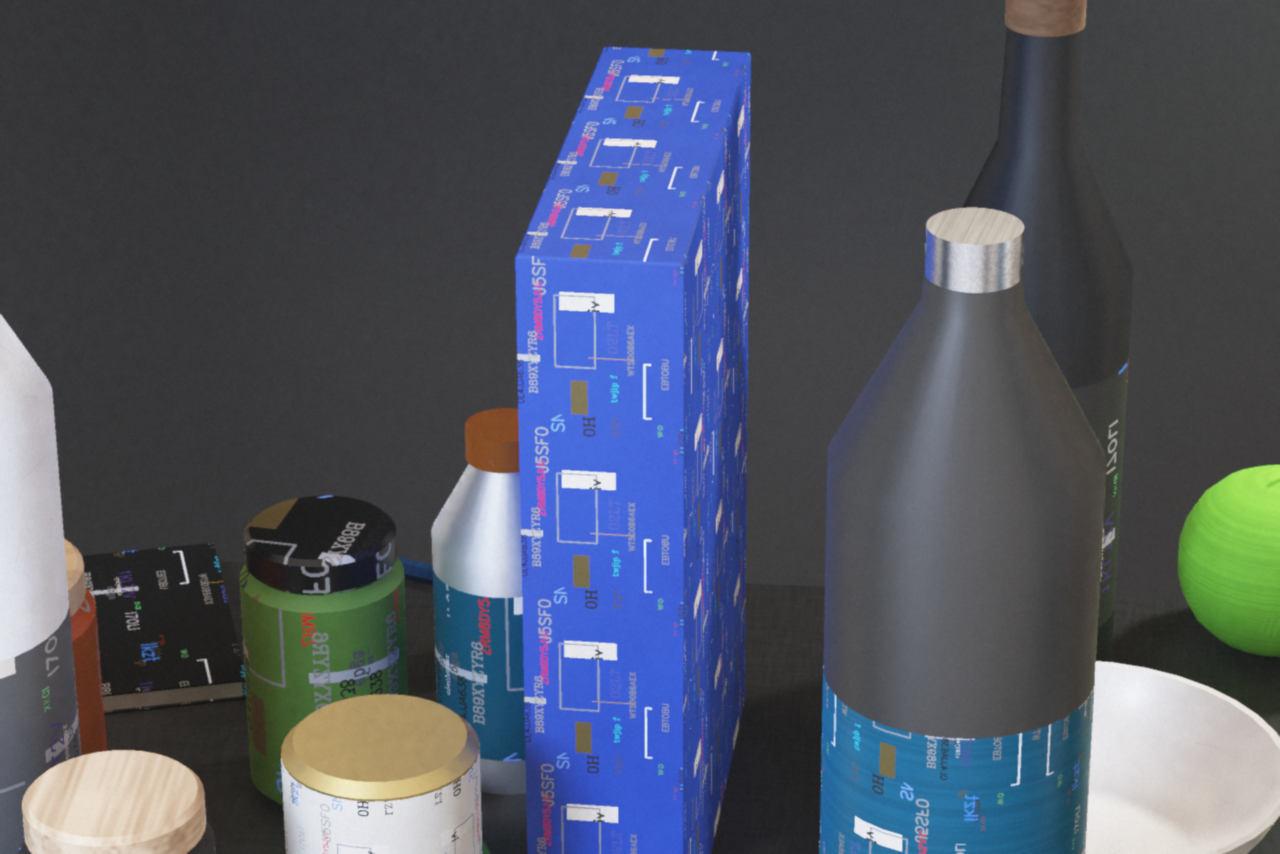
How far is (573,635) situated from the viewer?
1268mm

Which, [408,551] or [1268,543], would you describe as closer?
[1268,543]

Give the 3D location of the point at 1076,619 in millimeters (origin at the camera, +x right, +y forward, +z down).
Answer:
(137, 1171, 61)

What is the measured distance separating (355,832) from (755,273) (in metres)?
0.71

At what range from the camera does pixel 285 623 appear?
4.552 ft

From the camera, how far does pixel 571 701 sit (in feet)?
4.20

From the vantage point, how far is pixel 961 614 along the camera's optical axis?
1153mm

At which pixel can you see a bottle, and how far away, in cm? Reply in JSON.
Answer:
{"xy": [962, 575], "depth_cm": 114.7}

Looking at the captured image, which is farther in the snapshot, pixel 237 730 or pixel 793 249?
pixel 793 249

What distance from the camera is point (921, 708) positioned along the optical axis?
117.0cm

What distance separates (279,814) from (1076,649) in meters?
0.38

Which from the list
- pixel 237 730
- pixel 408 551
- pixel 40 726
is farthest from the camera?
pixel 408 551

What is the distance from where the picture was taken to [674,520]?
1.24m

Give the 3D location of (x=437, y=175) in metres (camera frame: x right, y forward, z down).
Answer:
(-0.102, 1.870, -0.126)

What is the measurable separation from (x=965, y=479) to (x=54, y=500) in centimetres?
30.5

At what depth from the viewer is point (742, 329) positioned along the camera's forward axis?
1.41m

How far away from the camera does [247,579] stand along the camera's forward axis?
140.2cm

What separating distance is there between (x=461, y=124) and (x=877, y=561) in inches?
29.28

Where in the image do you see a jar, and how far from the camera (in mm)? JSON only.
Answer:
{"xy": [317, 618], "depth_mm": 1384}
